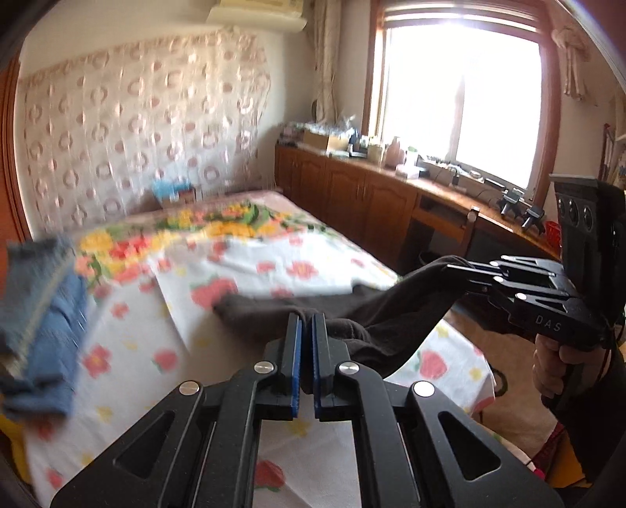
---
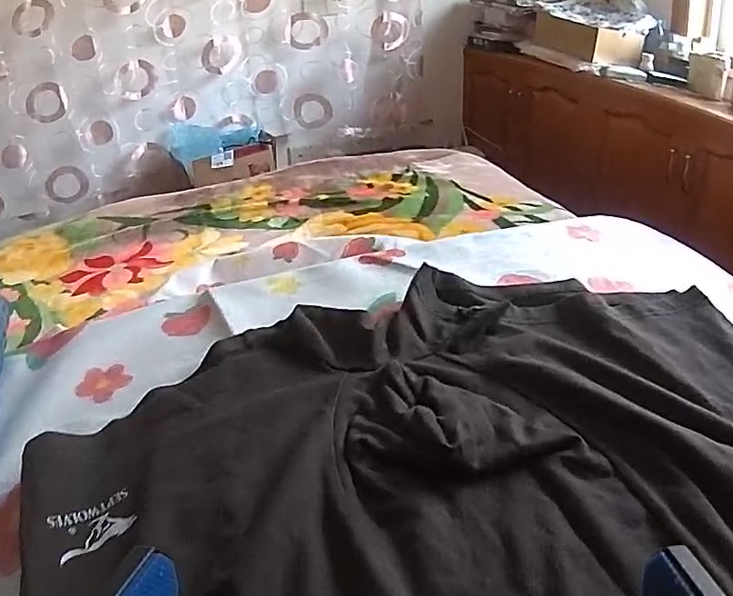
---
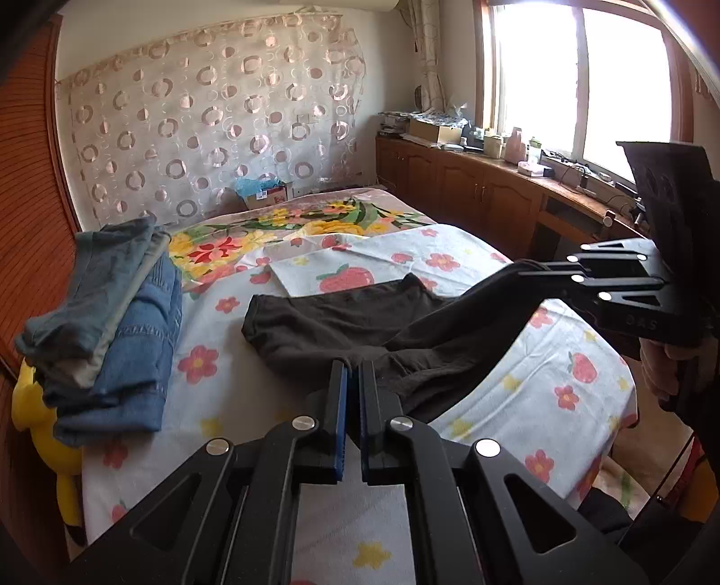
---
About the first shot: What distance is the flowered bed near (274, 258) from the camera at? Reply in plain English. That's 47.5 centimeters.
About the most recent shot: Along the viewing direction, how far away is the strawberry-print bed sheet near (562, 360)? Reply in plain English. 27.1 centimeters.
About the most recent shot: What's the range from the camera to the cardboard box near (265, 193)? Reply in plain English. It's about 175.2 centimeters away.
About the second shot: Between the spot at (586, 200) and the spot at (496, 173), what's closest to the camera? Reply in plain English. The spot at (496, 173) is closer.
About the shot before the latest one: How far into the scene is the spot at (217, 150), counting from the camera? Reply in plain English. The spot at (217, 150) sits about 179.5 centimeters away.
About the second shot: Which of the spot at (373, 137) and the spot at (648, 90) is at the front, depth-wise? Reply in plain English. It's the spot at (648, 90).
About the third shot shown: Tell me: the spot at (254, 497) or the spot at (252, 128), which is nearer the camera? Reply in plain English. The spot at (254, 497), by the look of it.
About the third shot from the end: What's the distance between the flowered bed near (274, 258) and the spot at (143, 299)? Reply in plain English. About 26.2 centimeters apart.
